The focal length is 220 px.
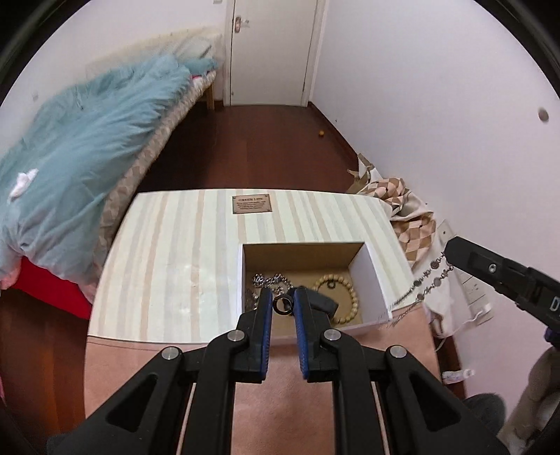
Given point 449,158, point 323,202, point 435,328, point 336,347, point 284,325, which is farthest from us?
point 449,158

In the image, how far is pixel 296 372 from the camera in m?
0.24

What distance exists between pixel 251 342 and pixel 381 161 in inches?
50.09

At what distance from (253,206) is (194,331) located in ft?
0.83

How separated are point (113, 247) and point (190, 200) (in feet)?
0.62

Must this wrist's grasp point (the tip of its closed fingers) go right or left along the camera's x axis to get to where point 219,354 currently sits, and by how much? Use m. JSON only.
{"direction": "left", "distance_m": 0.022}

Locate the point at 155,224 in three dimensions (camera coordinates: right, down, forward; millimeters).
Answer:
(-241, -25, 361)

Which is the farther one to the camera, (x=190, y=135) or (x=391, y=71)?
(x=190, y=135)

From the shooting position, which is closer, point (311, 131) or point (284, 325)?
point (284, 325)

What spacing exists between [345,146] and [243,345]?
1.67 meters

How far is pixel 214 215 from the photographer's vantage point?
38.9cm

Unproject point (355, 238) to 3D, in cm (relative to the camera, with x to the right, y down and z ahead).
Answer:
(14.0, 0.2, 39.2)

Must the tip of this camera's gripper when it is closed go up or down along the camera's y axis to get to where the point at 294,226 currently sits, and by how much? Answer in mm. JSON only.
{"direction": "up", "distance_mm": 56}

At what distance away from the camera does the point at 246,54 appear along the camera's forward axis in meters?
1.53

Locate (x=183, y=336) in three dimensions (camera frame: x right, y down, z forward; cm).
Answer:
(-13.4, 13.6, 25.0)

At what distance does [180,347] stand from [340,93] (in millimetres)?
1866

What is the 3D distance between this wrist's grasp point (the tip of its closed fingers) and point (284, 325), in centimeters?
17.3

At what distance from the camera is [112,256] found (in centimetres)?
30.5

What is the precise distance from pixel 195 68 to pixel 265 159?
39.12 inches

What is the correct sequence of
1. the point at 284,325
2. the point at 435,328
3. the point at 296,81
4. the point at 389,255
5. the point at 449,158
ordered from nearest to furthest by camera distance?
the point at 284,325
the point at 389,255
the point at 435,328
the point at 449,158
the point at 296,81

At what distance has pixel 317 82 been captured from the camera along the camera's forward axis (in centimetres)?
177.3

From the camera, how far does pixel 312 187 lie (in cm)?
119.8

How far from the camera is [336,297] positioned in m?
0.31

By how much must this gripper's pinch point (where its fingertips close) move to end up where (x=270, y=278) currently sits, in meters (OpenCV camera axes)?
(-0.017, 0.027, 0.187)

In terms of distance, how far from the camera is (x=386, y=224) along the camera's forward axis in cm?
42.6

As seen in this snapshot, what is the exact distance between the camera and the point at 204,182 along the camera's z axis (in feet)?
3.72

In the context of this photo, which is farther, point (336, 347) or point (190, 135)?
point (190, 135)
